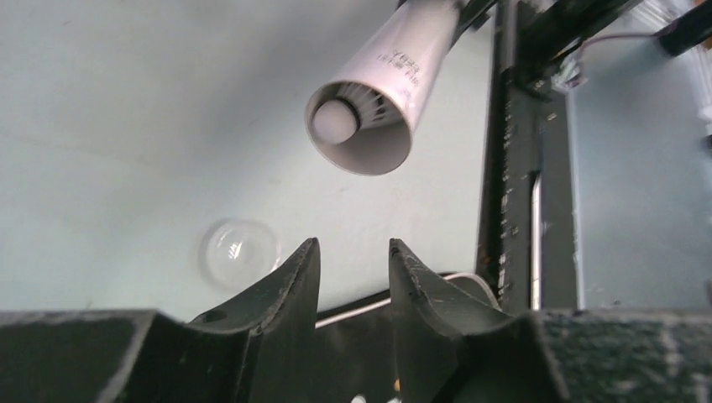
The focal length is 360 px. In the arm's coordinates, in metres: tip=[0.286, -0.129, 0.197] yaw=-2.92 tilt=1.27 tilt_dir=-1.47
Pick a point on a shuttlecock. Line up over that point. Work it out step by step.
Shuttlecock: at (359, 109)
Where the gripper would land: (278, 295)
Offset right in the picture: about 0.014 m
Offset up in the picture: about 0.090 m
Picture right, in the arm's axes = (cos(yaw), sin(yaw)) = (cos(-2.92), sin(-2.92)) = (-0.976, -0.220)
Picture up, in the arm's axes = (-sin(yaw), cos(yaw)) = (0.220, -0.976)
Move = offset right * picture right + offset up * picture up = 0.014 * (-0.976, -0.220) + 0.090 * (0.220, -0.976) = (0.006, -0.091) m
Goal = tip + move = (0.286, -0.129) + (0.006, -0.091) = (0.292, -0.220) m
Distance to move = sqrt(0.006^2 + (-0.091)^2) = 0.091 m
Lined up before moving (within 0.02 m)? 0.091 >= 0.02, so no
